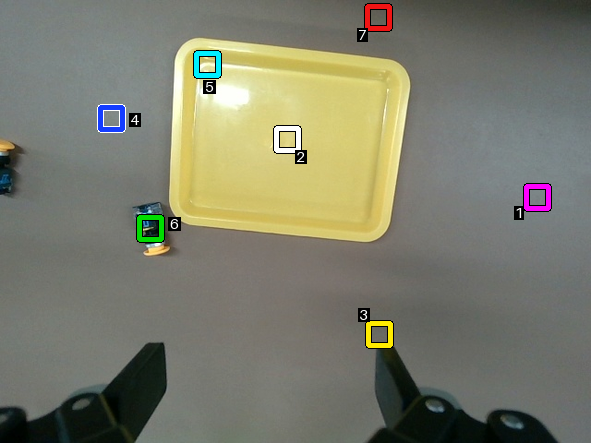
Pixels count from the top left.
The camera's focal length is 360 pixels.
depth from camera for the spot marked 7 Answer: 512mm
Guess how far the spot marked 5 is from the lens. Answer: 522mm
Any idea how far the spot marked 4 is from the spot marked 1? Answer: 674mm
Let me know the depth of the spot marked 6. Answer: 538mm
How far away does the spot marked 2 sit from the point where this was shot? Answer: 544mm
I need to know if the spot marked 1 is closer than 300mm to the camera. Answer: no
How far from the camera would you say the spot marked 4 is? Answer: 537mm
